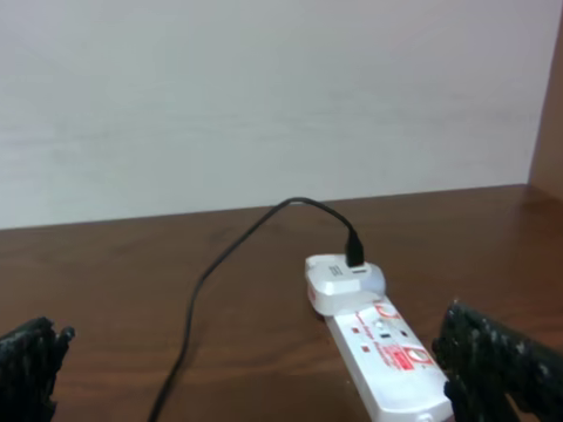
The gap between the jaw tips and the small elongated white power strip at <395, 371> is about 9.8 in.
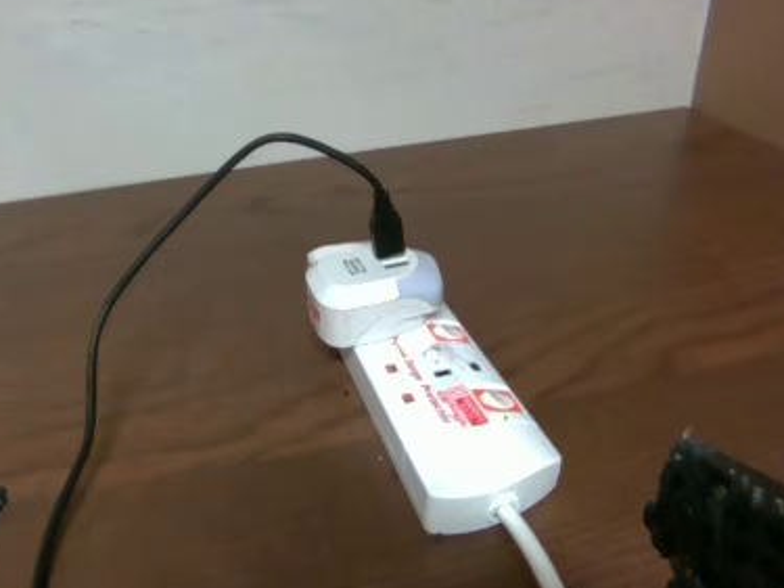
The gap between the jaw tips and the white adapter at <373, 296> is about 9.9 in.
